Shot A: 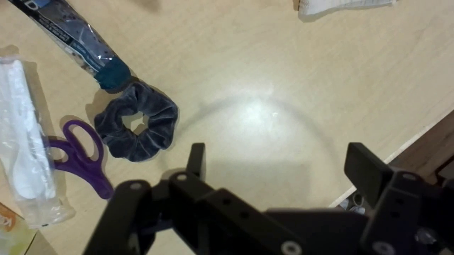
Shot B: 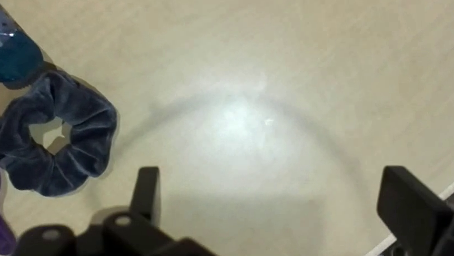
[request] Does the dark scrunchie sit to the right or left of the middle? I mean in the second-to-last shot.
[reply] left
